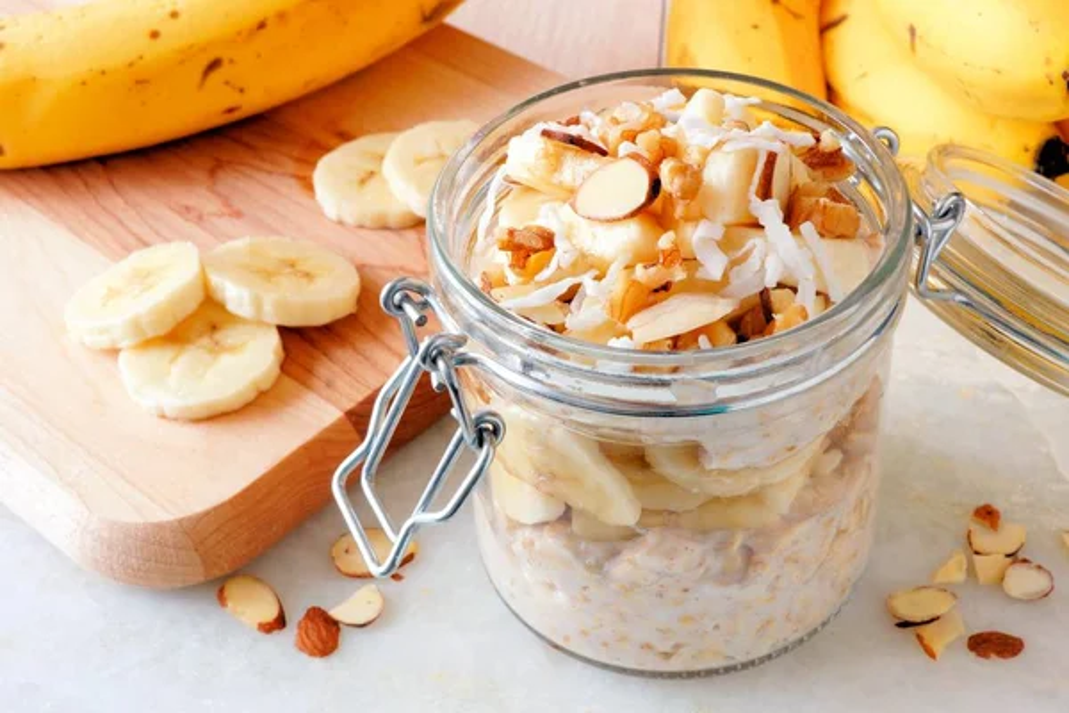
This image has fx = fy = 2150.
Operator: How distant is the spot at (385, 234) from the shredded coconut flake @ (544, 293)? Use cm. Round it. Reply in plain English.
Robot: A string stretched from the shredded coconut flake @ (544, 293) to the spot at (385, 234) would measure 16 cm.
Operator: How distant is the metal wire clasp @ (389, 417) from the sliced almond @ (355, 558)? Use cm. Round it. Reply in plain English.
Robot: A string stretched from the sliced almond @ (355, 558) to the metal wire clasp @ (389, 417) would measure 8 cm.
Operator: How distant is the spot at (715, 487) from the spot at (1055, 496)? Use cm. Round it. Reply in plain English.
Robot: A string stretched from the spot at (1055, 496) to the spot at (715, 487) would measure 12 cm.
Operator: How distant is the spot at (508, 15) from the overnight oats in jar @ (667, 359)? Use cm. Round it. Reply in plain English.
Robot: A string stretched from the overnight oats in jar @ (667, 359) to the spot at (508, 15) would measure 32 cm.
